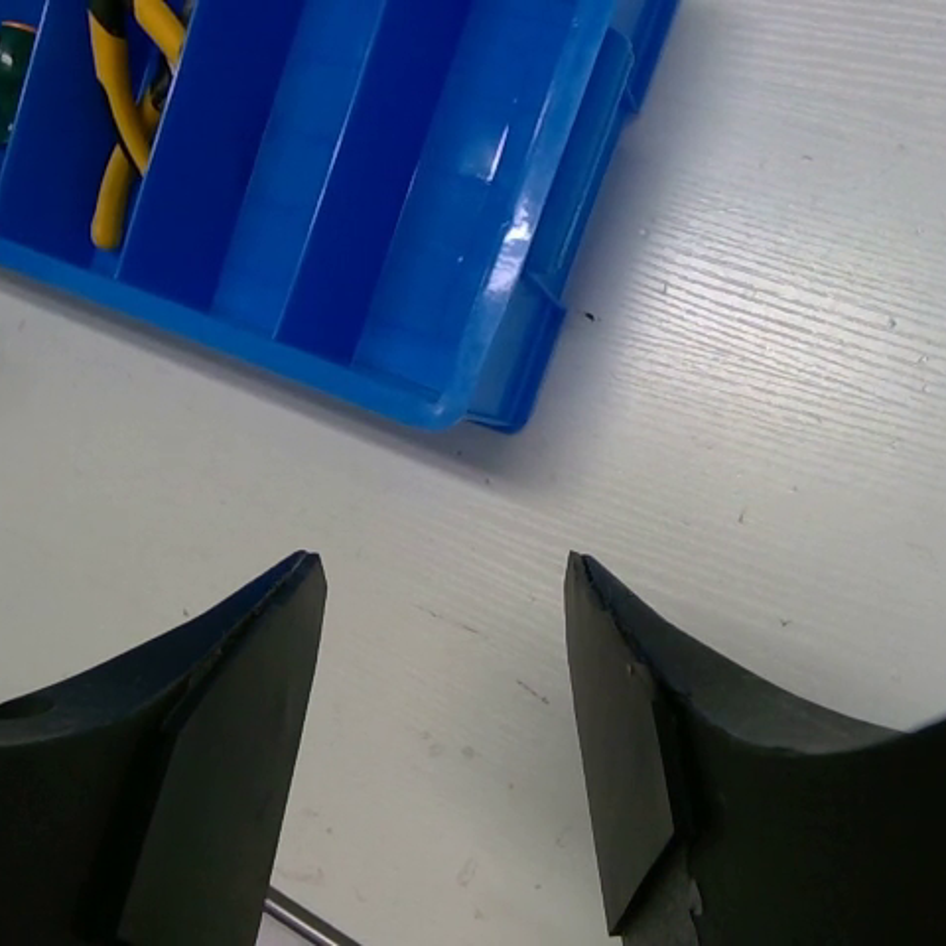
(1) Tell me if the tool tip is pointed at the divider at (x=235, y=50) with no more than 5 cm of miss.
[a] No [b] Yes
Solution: [a] No
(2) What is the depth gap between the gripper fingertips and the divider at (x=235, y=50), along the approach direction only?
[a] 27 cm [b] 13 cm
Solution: [a] 27 cm
